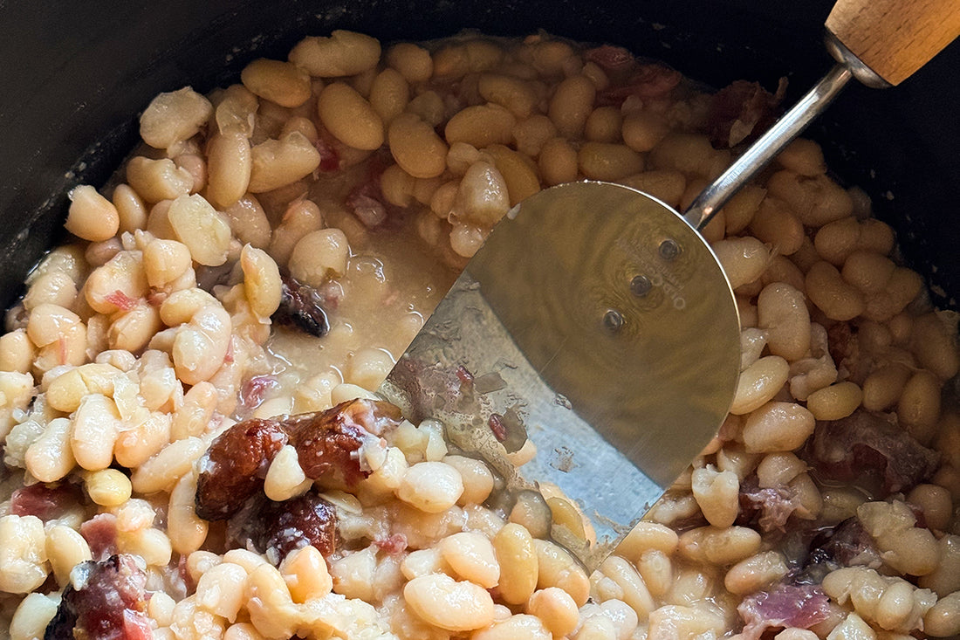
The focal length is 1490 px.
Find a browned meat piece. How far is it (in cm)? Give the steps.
Position in the image: (269, 436)
Edges: (198, 485), (400, 411)
Size in pixels = sqrt((400 - 198)**2 + (485 - 411)**2) = 215 px
Real size ~ 4.7 cm
Depth = focal length * real size / size in pixels = 1490 * 4.7 / 215 = 32.6 cm
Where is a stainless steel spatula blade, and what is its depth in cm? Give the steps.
Position in the image: (582, 354)
Edges: (507, 507), (640, 193)
Size in pixels = sqrt((640 - 507)**2 + (507 - 193)**2) = 341 px
Real size ~ 7.6 cm
Depth = focal length * real size / size in pixels = 1490 * 7.6 / 341 = 33.2 cm
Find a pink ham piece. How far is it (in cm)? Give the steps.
Position in the image: (870, 452)
Edges: (812, 442), (937, 464)
Size in pixels = sqrt((937 - 812)**2 + (464 - 442)**2) = 127 px
Real size ~ 3.0 cm
Depth = focal length * real size / size in pixels = 1490 * 3.0 / 127 = 35.2 cm
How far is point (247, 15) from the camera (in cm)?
36.1
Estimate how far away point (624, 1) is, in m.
0.37
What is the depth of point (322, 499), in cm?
33.0
